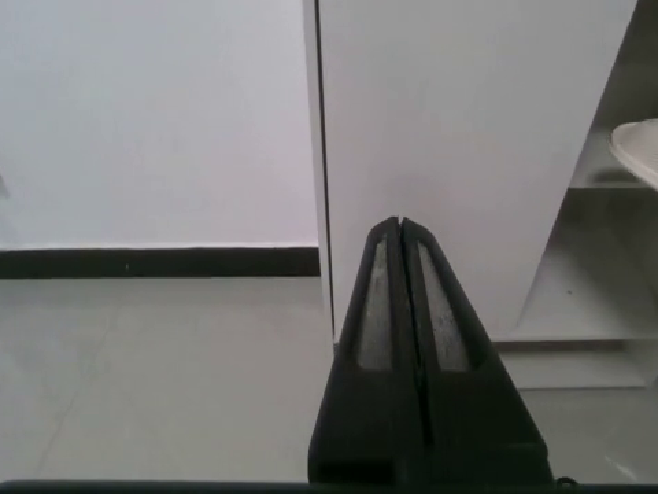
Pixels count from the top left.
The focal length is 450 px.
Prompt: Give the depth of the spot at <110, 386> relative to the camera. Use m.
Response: roughly 0.647 metres

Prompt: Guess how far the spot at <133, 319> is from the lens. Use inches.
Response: roughly 28.5 inches

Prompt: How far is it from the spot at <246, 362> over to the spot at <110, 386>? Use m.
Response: roughly 0.189 metres

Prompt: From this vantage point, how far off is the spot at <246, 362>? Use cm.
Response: roughly 66.1 centimetres

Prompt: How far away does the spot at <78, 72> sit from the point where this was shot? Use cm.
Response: roughly 58.0 centimetres

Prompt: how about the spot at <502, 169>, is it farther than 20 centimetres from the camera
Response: yes

